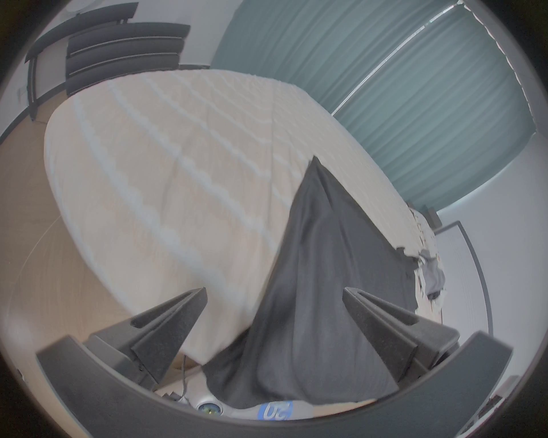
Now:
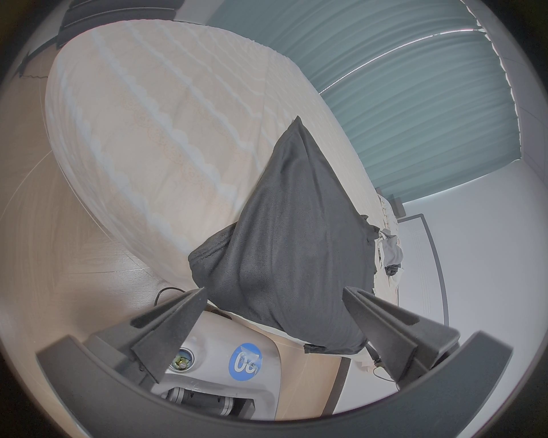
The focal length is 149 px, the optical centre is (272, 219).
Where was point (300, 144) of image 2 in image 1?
[321, 193]
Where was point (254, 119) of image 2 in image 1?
[262, 179]
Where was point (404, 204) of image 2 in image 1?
[439, 213]
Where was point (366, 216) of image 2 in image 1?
[402, 248]
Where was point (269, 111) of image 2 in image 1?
[279, 160]
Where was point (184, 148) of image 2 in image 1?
[178, 252]
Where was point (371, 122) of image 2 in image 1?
[389, 133]
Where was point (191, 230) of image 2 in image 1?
[200, 344]
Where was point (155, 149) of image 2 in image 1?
[145, 260]
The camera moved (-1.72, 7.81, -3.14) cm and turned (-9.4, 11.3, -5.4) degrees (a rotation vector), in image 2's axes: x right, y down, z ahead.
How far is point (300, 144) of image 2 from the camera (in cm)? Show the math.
In image 1: (321, 193)
Lens distortion: too large to triangulate
Depth ≈ 30.2 cm
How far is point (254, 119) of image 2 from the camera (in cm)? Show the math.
In image 1: (262, 179)
Lens distortion: too large to triangulate
Depth ≈ 22.9 cm
